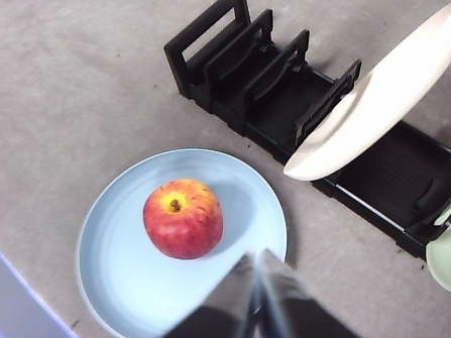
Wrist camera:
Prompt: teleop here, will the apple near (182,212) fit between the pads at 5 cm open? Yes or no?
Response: no

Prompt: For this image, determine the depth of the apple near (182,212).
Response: about 38.9 cm

